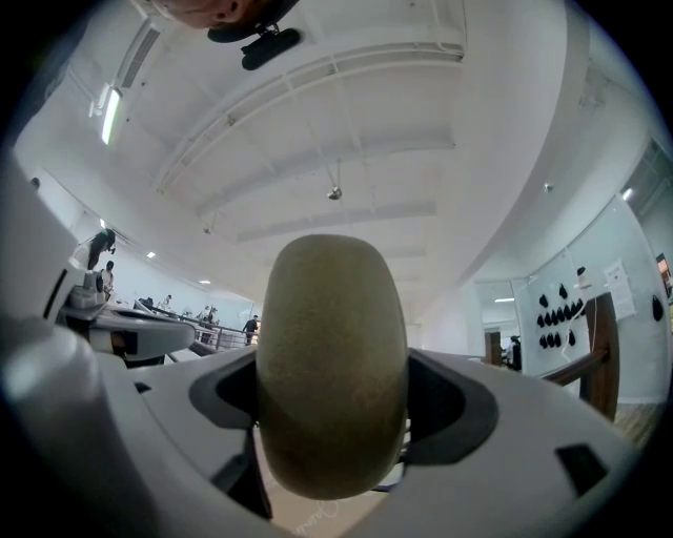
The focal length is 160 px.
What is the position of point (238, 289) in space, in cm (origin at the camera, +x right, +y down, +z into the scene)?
(-313.8, 60.9, 442.6)

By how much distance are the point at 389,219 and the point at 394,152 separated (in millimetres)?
1492

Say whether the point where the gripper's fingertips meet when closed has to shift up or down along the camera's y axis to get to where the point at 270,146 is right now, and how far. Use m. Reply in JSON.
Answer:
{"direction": "up", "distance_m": 1.998}

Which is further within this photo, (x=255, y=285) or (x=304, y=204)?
(x=255, y=285)

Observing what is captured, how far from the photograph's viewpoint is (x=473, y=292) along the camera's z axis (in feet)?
8.582

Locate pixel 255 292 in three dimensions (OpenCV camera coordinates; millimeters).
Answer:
(-2853, 773, 4982)

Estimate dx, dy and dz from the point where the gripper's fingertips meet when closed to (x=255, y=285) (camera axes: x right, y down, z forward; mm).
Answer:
(-2839, 468, 4878)

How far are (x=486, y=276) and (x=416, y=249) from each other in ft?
6.275

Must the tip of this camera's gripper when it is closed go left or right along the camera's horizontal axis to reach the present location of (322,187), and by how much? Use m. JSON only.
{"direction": "left", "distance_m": 0.309}

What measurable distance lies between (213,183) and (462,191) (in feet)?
14.581

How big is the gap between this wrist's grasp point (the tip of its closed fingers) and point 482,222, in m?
2.226

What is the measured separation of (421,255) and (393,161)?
9.464ft

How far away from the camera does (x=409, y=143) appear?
5.947 ft

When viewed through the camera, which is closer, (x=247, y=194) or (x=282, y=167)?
(x=282, y=167)

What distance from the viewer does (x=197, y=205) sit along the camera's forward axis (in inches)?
118.39

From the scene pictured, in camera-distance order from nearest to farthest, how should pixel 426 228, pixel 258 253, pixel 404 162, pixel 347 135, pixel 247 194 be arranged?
1. pixel 347 135
2. pixel 404 162
3. pixel 247 194
4. pixel 426 228
5. pixel 258 253

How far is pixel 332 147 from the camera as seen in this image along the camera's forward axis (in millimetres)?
2057

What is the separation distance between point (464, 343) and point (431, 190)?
3.010 m

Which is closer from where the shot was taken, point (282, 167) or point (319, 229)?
point (282, 167)

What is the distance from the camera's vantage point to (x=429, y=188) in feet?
8.346

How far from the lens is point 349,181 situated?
2.630 m

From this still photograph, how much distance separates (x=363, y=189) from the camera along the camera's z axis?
9.130ft

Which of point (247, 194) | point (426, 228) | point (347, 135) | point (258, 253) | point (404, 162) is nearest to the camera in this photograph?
point (347, 135)

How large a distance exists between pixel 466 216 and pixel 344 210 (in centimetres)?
220.1

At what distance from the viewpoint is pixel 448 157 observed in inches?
73.24

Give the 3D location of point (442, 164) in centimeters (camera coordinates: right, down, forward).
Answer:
(170.2, -174.4, 204.6)

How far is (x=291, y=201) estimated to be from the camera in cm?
313.9
